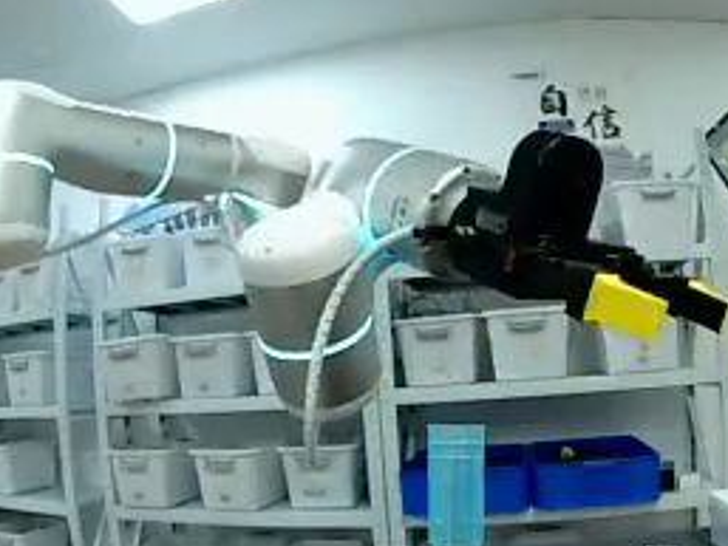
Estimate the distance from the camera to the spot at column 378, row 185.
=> 48cm
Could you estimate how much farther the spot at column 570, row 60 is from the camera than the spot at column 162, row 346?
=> 35cm
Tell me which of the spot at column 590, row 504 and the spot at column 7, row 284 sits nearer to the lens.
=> The spot at column 590, row 504
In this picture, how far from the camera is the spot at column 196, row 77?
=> 304cm
